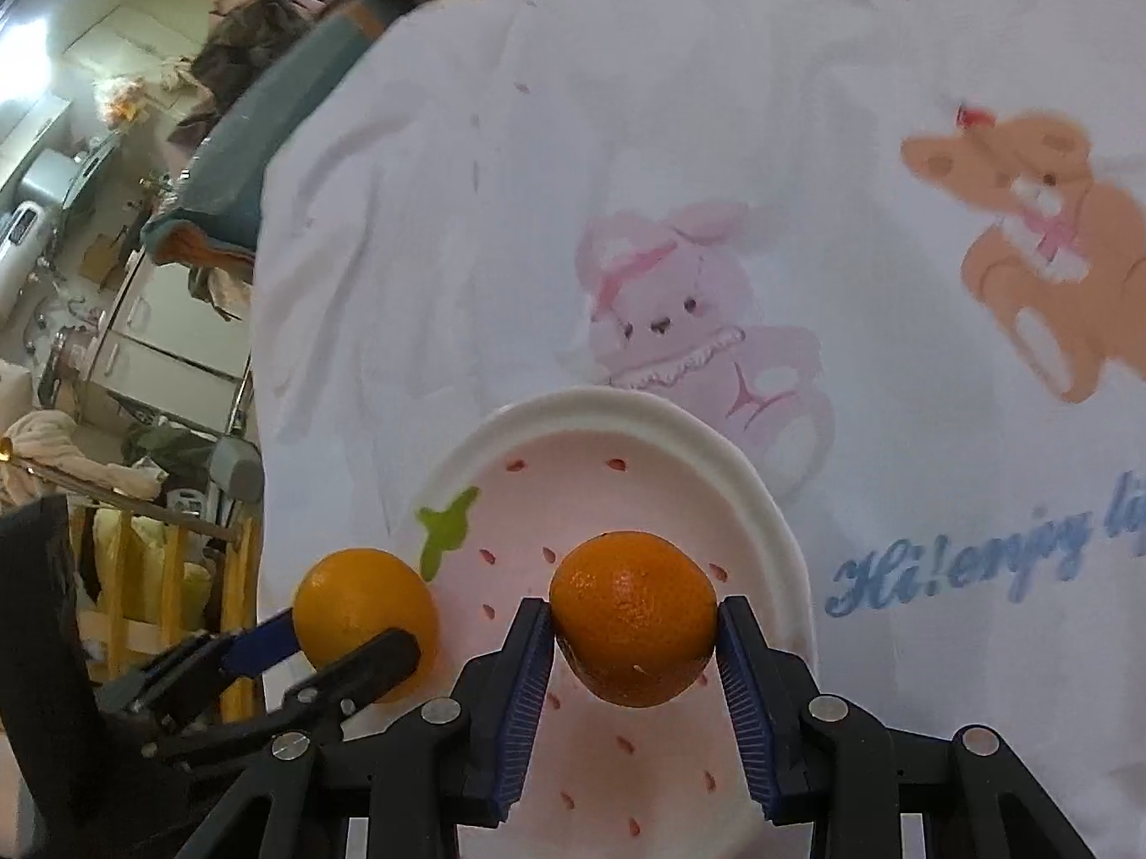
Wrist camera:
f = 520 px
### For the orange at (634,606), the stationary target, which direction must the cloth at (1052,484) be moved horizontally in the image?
left

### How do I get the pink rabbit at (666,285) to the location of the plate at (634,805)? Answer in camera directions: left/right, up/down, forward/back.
0.5 inches to the left / 7.9 inches down / 1.8 inches back

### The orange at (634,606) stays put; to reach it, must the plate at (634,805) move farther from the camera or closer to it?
closer

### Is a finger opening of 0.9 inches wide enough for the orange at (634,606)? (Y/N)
N

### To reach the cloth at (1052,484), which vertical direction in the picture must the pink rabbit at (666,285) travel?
down

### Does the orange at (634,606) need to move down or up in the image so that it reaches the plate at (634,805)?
down

